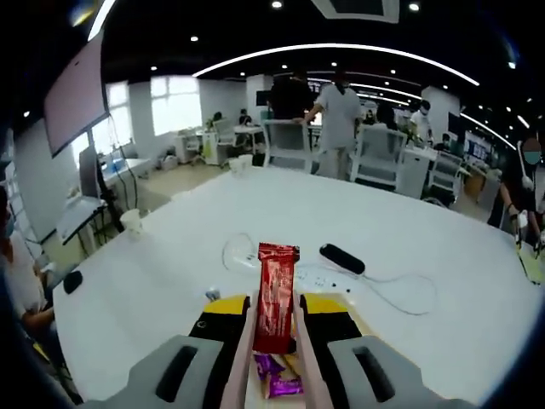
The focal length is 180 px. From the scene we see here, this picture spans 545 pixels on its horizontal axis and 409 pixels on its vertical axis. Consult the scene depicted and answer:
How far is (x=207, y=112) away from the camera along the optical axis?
4.718 m

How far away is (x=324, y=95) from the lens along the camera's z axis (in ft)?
4.451

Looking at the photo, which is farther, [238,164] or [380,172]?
[380,172]

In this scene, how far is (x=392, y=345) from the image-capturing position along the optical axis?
198 mm

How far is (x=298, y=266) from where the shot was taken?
1.273ft

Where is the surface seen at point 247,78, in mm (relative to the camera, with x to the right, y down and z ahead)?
(-994, -4665, 5071)

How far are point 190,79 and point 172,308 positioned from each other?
5875 mm

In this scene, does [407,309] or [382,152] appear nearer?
[407,309]

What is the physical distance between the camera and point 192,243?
0.459 m

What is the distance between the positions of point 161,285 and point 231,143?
3.420 meters

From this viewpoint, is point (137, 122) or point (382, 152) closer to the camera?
point (382, 152)

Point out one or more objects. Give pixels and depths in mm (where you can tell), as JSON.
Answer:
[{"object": "white power strip", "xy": [327, 279], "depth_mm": 353}, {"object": "shallow container", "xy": [359, 325]}, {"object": "paper cup", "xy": [133, 222], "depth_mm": 436}, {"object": "red wrapped snack bar", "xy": [276, 296], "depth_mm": 128}, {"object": "black mouse", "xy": [72, 280]}]

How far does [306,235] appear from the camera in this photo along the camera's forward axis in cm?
48.1

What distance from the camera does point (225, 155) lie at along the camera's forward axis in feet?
12.392

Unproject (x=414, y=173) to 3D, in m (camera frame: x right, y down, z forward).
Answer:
(1.904, -0.519, 1.907)

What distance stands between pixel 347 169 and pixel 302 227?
139.8 centimetres

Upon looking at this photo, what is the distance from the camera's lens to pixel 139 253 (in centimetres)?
40.8

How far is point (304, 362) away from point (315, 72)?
644.4cm
